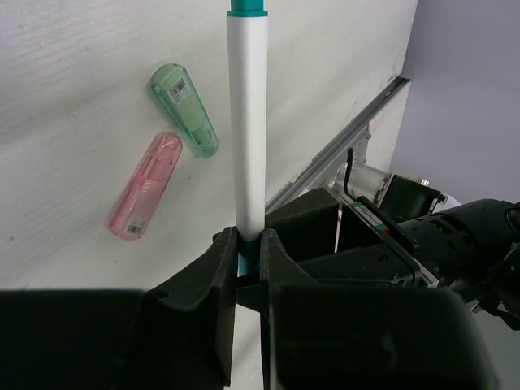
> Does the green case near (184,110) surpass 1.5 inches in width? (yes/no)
no
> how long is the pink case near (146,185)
3.3 inches
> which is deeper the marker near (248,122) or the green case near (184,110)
the green case
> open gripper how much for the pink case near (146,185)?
1.0 inches
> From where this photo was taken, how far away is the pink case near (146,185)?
9.1 inches
